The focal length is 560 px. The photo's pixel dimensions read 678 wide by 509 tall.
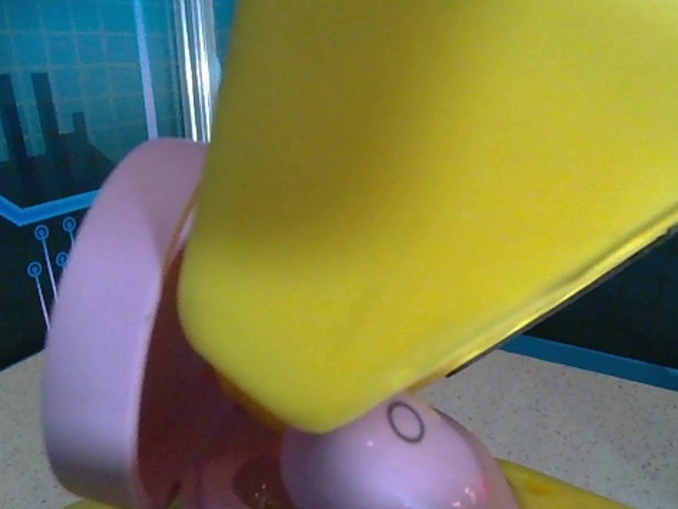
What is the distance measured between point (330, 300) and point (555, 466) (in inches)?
19.26

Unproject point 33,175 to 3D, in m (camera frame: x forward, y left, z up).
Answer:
(0.627, 0.340, 0.087)

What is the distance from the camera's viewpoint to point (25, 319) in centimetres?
64.0

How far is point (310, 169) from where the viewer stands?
33 mm

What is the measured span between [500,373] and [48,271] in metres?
0.534

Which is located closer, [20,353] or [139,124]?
[20,353]

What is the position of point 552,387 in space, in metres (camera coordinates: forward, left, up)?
(0.566, -0.221, -0.138)

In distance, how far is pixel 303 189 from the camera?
0.111 ft

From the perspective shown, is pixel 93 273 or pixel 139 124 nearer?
pixel 93 273

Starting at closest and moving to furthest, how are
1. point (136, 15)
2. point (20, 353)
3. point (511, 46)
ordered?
point (511, 46)
point (20, 353)
point (136, 15)

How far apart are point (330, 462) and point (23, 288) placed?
690mm

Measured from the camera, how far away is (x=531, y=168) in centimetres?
3.0

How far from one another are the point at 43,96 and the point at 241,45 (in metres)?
0.689

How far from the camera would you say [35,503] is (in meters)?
0.415

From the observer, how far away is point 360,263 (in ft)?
0.113

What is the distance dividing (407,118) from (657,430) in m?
0.578

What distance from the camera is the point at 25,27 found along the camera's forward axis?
23.43 inches

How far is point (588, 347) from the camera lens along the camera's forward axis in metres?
0.659

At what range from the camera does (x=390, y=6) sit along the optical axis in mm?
30

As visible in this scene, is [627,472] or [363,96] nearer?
[363,96]

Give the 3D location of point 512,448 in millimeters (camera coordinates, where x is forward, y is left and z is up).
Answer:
(479, -153, -170)

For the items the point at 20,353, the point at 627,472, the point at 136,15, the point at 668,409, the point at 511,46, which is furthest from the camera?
the point at 136,15

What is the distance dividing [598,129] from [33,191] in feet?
2.298
